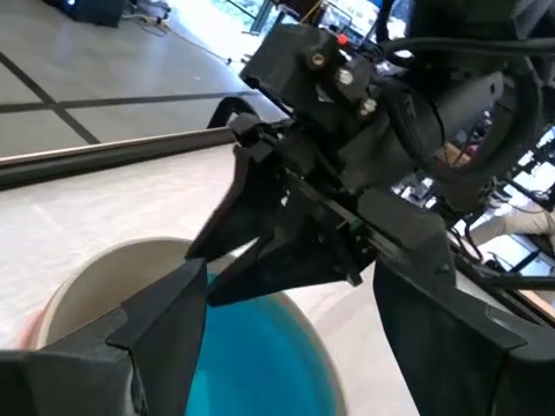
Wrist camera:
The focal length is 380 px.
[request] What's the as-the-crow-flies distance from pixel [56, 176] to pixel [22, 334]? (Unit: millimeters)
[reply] 187
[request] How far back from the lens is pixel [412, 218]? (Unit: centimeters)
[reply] 15
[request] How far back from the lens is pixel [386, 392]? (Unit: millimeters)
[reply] 385
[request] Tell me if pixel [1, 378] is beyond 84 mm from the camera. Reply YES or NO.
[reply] NO
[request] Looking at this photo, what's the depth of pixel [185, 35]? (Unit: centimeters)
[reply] 371
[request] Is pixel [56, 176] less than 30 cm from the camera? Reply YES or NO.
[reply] NO
